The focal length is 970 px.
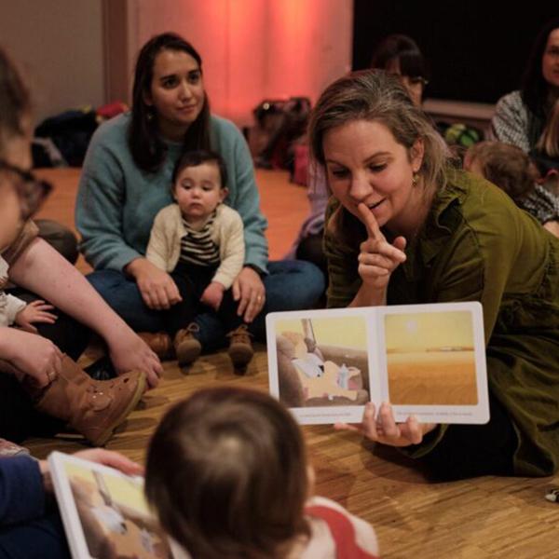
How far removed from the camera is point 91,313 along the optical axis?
243 cm

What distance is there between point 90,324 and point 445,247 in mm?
935

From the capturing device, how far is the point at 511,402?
2145mm

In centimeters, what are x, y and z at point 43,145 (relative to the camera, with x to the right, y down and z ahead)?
(-149, -84, 612)

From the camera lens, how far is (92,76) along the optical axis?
6.73 metres

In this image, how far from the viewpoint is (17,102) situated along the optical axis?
1.09 metres

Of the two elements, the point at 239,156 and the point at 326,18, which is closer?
the point at 239,156

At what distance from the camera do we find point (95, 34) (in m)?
6.64

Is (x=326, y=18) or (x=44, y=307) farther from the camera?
(x=326, y=18)

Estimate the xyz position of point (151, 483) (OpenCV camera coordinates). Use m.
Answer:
(-0.14, 0.22, 1.05)

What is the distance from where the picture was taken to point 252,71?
6.98m

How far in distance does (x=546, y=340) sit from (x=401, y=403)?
0.52m

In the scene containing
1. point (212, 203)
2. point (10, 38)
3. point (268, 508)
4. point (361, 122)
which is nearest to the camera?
point (268, 508)

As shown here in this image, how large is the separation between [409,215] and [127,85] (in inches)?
192

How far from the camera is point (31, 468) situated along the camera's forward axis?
146 centimetres

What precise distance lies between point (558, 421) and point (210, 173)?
1278mm

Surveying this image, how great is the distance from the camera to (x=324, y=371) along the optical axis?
1905mm

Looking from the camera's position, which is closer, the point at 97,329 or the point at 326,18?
the point at 97,329

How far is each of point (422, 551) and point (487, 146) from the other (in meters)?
1.68

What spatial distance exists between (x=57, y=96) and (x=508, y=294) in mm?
5084

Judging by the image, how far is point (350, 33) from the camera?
645 cm

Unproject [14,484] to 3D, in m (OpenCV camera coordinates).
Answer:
(-0.40, 0.31, 1.45)

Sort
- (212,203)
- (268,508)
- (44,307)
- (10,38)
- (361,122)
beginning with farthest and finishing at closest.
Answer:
(10,38), (212,203), (44,307), (361,122), (268,508)
